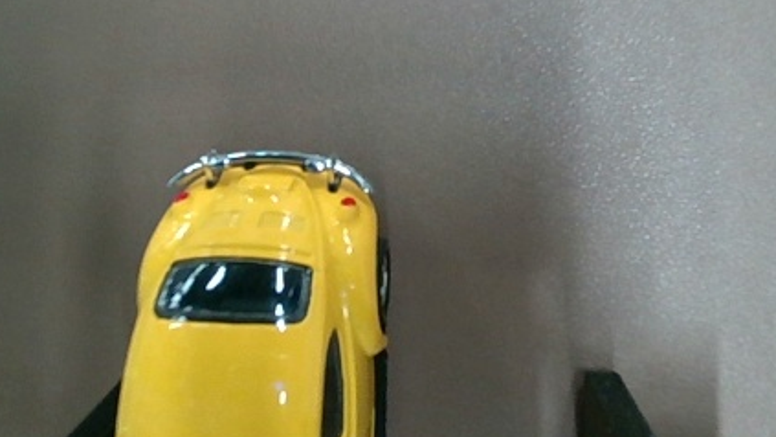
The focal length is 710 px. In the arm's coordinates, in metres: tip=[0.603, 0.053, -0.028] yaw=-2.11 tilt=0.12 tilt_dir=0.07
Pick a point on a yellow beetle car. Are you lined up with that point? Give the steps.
Yellow beetle car: at (261, 393)
Going straight down, the gripper lands at: (375, 387)
Offset right in the picture ≈ -0.008 m
Offset up in the picture ≈ 0.022 m
Picture right, in the arm's axes = (cos(yaw), sin(yaw)) = (cos(-2.11), sin(-2.11)) = (-0.513, -0.858)
Picture up, in the arm's axes = (-sin(yaw), cos(yaw)) = (0.858, -0.513)
Move = offset right × picture right + offset up × picture up = -0.008 × (-0.513, -0.858) + 0.022 × (0.858, -0.513) = (0.023, -0.004) m
Target = tip + move = (0.603, 0.053) + (0.023, -0.004) = (0.626, 0.049) m
Distance to move = √(0.023² + (-0.004)²) = 0.023 m
Lined up (within 0.02 m)? 0.023 ≥ 0.02, so no
